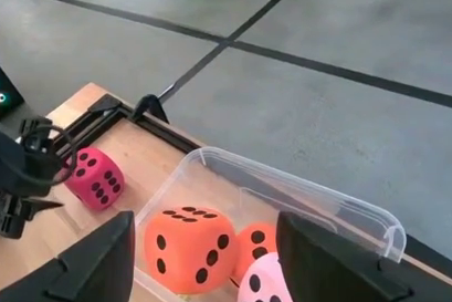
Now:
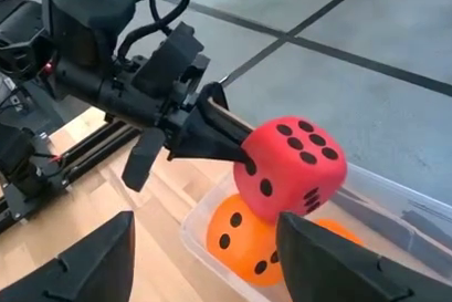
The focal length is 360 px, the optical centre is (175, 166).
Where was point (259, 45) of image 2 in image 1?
[201, 51]
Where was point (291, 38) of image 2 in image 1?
[231, 42]
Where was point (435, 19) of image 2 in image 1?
[360, 17]
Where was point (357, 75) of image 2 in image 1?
[295, 75]
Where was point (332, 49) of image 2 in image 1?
[270, 51]
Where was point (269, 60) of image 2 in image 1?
[212, 65]
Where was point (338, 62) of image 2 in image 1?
[277, 63]
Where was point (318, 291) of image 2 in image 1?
on the gripper
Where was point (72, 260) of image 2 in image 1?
on the gripper
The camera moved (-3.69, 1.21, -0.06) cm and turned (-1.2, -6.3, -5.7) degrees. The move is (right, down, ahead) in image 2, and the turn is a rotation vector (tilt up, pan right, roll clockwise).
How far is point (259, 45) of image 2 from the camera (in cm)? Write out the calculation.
Same point in image 1: (201, 51)
Lens distortion: small
Without the rotation = (201, 51) rotated by (1.2, 6.3, 5.7) degrees = (254, 46)
Disparity in x = 254 - 259 = -5 px, too small to triangulate
Depth ≈ 235.7 cm
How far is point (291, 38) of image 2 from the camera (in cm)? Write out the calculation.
Same point in image 1: (231, 42)
Lens distortion: small
Without the rotation = (231, 42) rotated by (1.2, 6.3, 5.7) degrees = (286, 39)
Disparity in x = 286 - 291 = -5 px, too small to triangulate
Depth ≈ 230.9 cm
